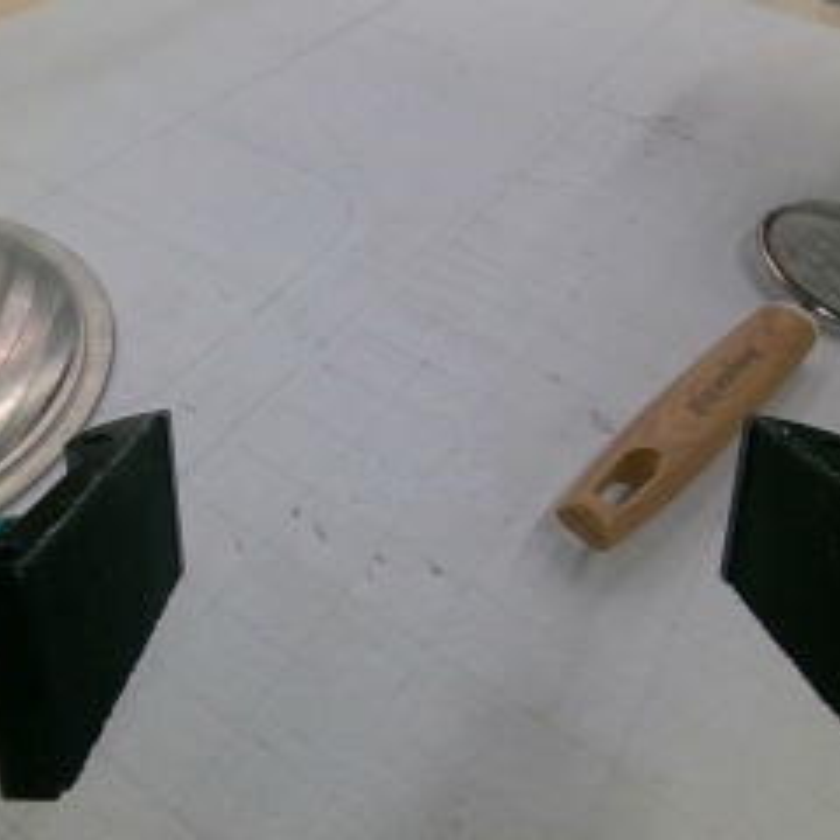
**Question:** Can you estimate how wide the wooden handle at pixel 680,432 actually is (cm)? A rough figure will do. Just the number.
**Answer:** 2

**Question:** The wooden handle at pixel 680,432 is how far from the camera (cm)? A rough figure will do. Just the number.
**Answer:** 20

